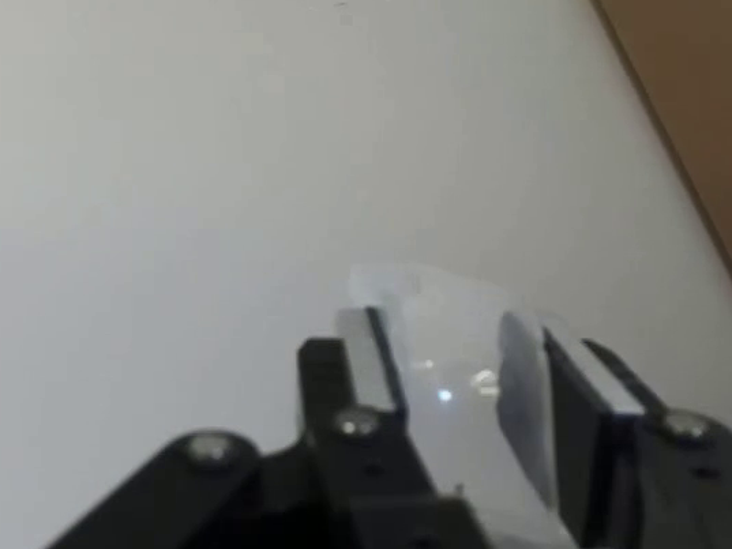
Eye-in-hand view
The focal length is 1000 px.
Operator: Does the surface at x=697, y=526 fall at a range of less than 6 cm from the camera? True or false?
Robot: False
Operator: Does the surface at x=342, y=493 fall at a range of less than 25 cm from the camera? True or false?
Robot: True
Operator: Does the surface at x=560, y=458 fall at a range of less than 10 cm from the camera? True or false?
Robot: False
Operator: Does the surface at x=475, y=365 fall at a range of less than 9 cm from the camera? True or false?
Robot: False
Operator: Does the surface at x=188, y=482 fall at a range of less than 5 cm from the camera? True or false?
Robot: False
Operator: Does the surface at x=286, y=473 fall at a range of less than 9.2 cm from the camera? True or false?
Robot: False
